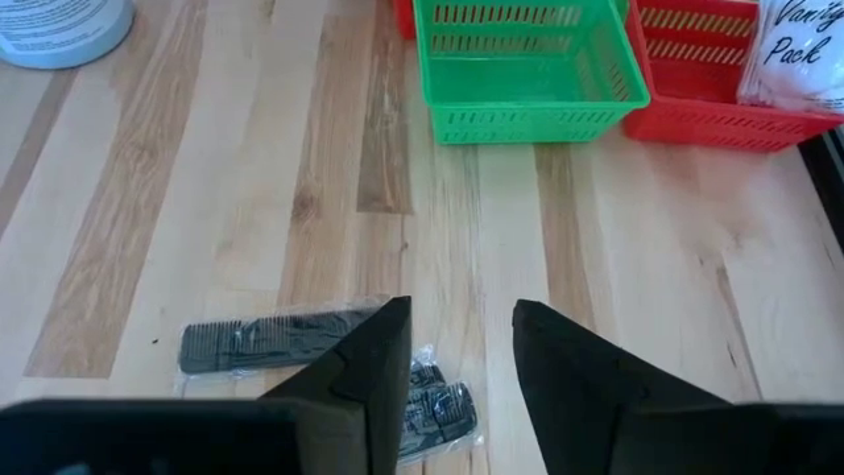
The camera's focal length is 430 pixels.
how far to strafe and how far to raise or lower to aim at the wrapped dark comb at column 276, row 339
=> Left: 9.9 centimeters / down: 9.1 centimeters
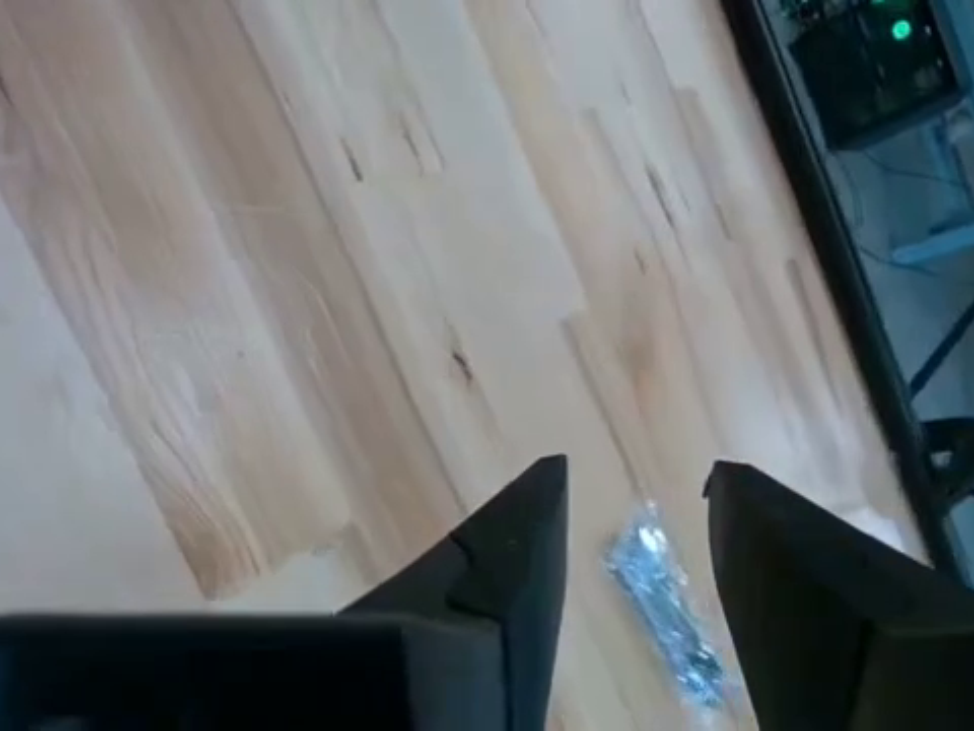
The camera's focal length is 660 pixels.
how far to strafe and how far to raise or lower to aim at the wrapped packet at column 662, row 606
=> Right: 2.4 centimeters / down: 13.3 centimeters
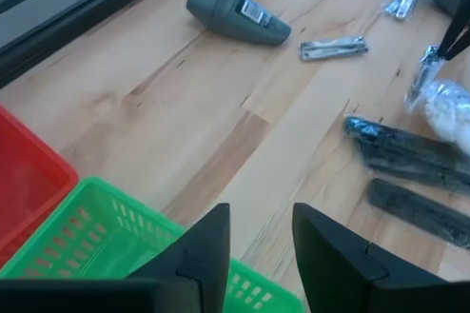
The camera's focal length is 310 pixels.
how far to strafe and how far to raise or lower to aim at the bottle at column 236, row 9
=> Left: 1.3 centimeters / up: 9.3 centimeters
